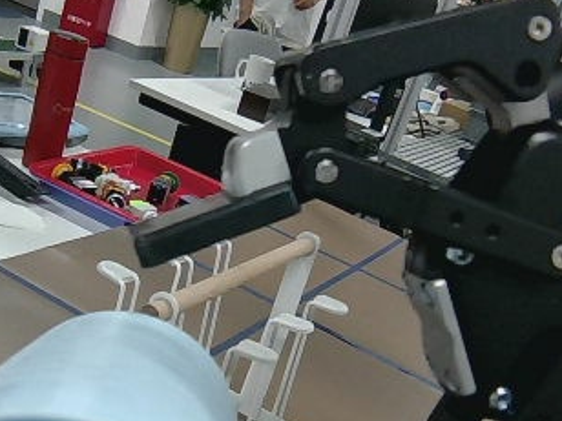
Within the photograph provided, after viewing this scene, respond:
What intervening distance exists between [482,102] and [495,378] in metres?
0.07

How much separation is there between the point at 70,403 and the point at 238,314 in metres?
0.77

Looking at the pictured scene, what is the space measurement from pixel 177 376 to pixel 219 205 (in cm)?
4.0

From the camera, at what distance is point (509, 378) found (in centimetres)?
21.8

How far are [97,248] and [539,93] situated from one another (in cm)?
80.0

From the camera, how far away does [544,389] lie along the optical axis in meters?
0.21

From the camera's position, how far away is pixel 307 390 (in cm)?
81.4

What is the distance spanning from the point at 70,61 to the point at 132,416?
4.006 feet

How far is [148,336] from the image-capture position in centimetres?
19.4

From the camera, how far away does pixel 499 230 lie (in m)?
0.20

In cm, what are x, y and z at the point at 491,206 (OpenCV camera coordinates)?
(4.8, -0.1, 20.2)

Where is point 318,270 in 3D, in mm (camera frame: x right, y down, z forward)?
(49, 80, 1131)

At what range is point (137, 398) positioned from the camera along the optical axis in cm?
15.2

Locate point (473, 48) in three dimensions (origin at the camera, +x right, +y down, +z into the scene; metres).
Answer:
(0.044, -0.037, 0.202)

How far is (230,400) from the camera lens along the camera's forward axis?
199 mm

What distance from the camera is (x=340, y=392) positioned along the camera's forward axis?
0.83 metres

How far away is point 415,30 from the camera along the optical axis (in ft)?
0.65

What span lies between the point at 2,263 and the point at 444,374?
0.71 m
